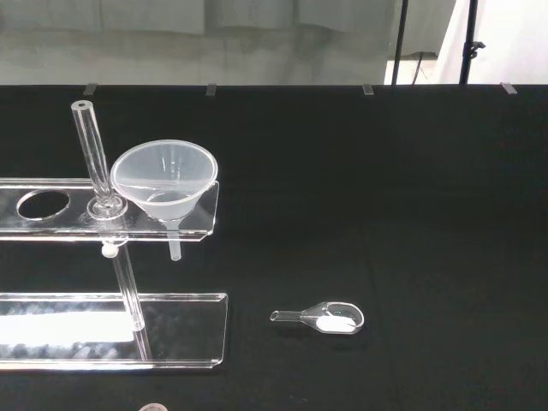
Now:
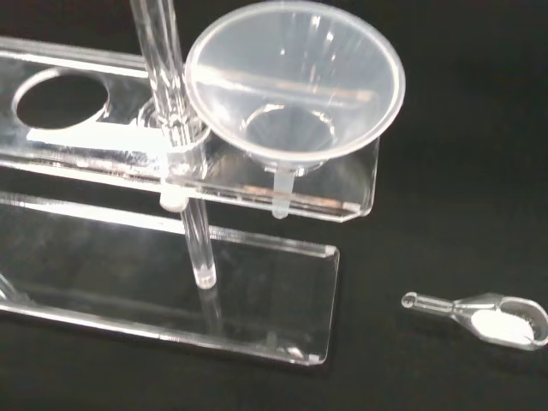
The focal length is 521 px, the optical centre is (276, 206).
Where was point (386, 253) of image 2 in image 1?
[260, 293]
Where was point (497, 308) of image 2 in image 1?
[326, 310]
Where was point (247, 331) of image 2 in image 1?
[168, 353]
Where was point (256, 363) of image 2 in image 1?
[175, 371]
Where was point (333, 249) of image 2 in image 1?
[224, 295]
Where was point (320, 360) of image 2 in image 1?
[219, 361]
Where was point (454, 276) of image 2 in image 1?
[304, 300]
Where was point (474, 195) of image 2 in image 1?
[315, 251]
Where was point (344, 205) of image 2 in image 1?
[200, 231]
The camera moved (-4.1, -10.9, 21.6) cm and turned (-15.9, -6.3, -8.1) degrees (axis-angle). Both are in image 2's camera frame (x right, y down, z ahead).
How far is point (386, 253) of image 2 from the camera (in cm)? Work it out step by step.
Match in image 1: (260, 293)
Lens distortion: small
Without the rotation = (260, 293) rotated by (15.9, 6.3, 8.1) degrees = (316, 149)
Shift in y = 149 - 253 = -104 px
Pixels from centre = 149 - 206 = -57 px
Depth = (focal length * move down - pixels from centre * move ahead) / shift = (521 * (-10.9) - (-57) * 21.6) / (-104) = (-5678.9 - (-1231.2)) / (-104) = -4447.7 / (-104) = 42.8 cm
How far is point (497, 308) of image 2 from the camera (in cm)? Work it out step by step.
Match in image 1: (326, 310)
Lens distortion: small
Without the rotation = (326, 310) rotated by (15.9, 6.3, 8.1) degrees = (378, 175)
Shift in y = 175 - 308 = -133 px
Pixels from centre = 175 - 206 = -31 px
Depth = (focal length * move down - pixels from centre * move ahead) / shift = (521 * (-10.9) - (-31) * 21.6) / (-133) = (-5678.9 - (-669.6)) / (-133) = -5009.3 / (-133) = 37.7 cm
